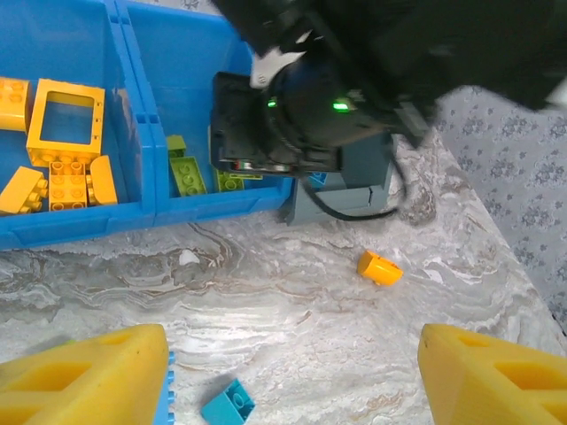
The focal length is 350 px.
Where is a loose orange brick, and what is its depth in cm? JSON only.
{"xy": [380, 268], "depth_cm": 44.4}
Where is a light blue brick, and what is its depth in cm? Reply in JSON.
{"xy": [228, 403], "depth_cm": 29.8}
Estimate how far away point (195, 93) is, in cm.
49.8
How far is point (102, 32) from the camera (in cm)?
38.0
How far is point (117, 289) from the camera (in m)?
0.334
